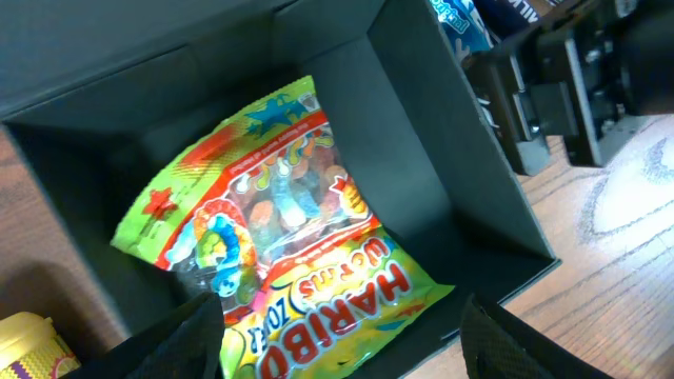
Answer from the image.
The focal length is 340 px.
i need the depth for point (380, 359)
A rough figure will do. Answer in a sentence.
Point (380, 359) is at a depth of 18 cm.
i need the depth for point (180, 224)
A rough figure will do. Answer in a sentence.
Point (180, 224) is at a depth of 18 cm.
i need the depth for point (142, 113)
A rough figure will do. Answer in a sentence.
Point (142, 113) is at a depth of 18 cm.
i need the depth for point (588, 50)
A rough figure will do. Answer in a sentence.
Point (588, 50) is at a depth of 14 cm.
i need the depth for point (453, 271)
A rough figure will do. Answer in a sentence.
Point (453, 271) is at a depth of 23 cm.
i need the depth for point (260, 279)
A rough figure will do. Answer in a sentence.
Point (260, 279) is at a depth of 20 cm.
